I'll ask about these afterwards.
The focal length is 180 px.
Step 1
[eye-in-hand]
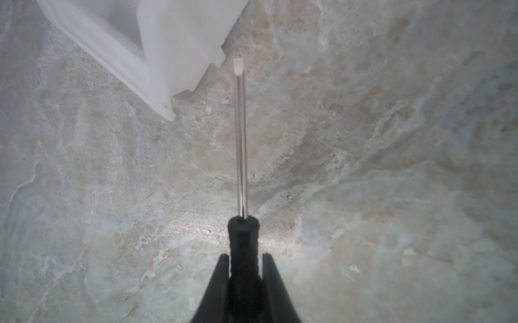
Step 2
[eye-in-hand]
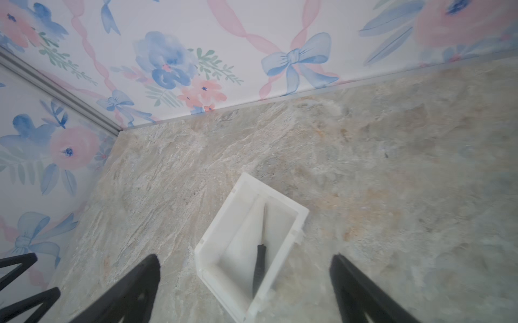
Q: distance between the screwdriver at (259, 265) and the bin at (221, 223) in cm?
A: 9.2 centimetres
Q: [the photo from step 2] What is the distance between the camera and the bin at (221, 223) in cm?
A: 29.9 centimetres
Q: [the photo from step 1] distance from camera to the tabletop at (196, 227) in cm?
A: 16.7 centimetres
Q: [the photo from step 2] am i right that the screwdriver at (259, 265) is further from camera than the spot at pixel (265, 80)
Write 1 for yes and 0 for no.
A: 0
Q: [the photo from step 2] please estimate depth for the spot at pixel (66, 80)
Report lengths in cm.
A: 52.4 centimetres
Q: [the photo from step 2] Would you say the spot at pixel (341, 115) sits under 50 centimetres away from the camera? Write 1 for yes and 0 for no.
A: 1
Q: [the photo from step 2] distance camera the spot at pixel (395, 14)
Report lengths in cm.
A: 30.3 centimetres
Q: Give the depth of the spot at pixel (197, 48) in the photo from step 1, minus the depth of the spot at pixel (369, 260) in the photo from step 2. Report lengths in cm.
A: -14.2 centimetres
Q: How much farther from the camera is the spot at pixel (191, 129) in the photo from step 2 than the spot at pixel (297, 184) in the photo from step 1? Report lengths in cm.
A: 39.0 centimetres
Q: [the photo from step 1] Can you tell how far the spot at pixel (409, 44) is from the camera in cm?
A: 12.8 centimetres
